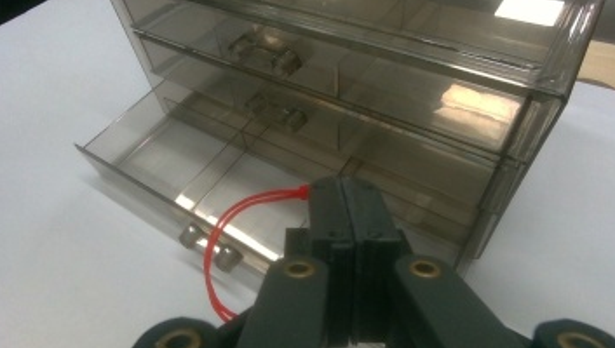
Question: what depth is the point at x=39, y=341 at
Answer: About 18.6 cm.

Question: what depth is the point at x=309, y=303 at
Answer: About 6.2 cm.

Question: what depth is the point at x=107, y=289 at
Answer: About 20.1 cm.

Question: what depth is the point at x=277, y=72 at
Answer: About 16.7 cm.

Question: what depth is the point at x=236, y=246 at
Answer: About 18.1 cm.

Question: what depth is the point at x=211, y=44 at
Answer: About 19.7 cm.

